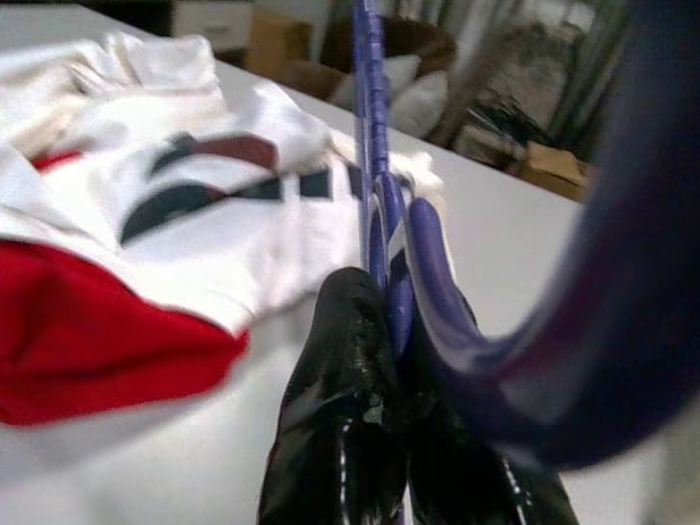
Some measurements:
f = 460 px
I'm trying to figure out if pixel [74, 131] or pixel [524, 360] is closer to the camera. Which? pixel [524, 360]
Work out how far pixel [108, 142] is from the camera's viewpoint. (in m) 0.343 m
How much greater is the camera distance to pixel [115, 126] than to pixel [40, 460], in m? 0.159 m
0.4 m — is pixel [265, 302] closer than that to the camera? (Y/N) Y
How far away does pixel [81, 331] sit from the point where this was shot, in m? 0.209 m
Measure how far pixel [40, 460] and pixel [115, 126] are from each other. (in m) 0.254 m
